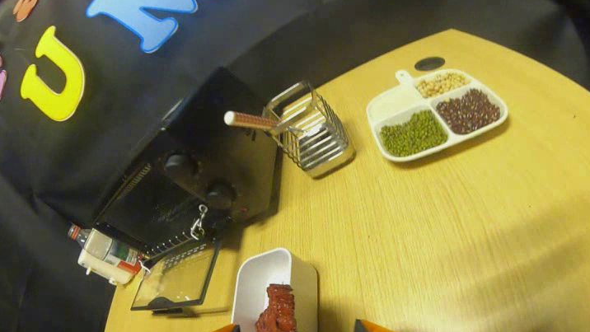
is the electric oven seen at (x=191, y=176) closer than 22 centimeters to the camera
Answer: no
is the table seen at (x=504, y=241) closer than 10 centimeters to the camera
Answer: no
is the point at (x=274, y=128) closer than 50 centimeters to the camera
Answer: yes
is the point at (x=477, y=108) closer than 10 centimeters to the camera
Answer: no
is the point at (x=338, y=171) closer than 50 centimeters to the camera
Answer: yes
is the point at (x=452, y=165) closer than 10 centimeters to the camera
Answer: no
